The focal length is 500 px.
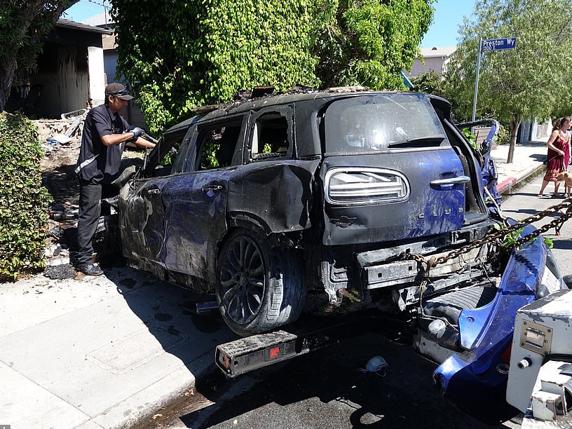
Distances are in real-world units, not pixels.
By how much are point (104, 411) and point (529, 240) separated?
3338 millimetres

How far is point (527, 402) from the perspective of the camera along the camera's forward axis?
2.43 meters

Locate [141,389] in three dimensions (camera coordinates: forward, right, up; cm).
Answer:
(378, -109, -132)

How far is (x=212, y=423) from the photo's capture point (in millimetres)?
3505

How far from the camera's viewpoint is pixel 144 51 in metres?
7.80

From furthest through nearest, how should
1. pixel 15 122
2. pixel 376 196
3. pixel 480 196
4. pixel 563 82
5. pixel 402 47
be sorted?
pixel 563 82 → pixel 402 47 → pixel 15 122 → pixel 480 196 → pixel 376 196

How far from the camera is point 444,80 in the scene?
19.8 m

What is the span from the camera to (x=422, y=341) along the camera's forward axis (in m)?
3.21

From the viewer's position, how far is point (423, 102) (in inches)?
148

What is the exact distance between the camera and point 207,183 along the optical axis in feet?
13.3

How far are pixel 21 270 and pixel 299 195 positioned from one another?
409 cm

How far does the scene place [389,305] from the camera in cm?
345

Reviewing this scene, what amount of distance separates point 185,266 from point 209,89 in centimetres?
372

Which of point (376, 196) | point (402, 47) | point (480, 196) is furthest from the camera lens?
point (402, 47)

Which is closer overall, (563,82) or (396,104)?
(396,104)

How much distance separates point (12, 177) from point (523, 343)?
16.8 ft

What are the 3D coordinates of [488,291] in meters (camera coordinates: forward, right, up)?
(3.67, 1.49, -0.57)

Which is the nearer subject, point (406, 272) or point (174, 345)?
point (406, 272)

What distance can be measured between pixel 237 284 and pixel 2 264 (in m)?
3.19

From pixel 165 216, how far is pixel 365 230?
7.21 feet

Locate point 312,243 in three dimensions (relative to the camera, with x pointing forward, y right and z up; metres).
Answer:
(3.24, 0.17, -0.19)

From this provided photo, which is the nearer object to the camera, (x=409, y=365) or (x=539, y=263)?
(x=539, y=263)

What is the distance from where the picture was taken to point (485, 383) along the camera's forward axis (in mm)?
2705
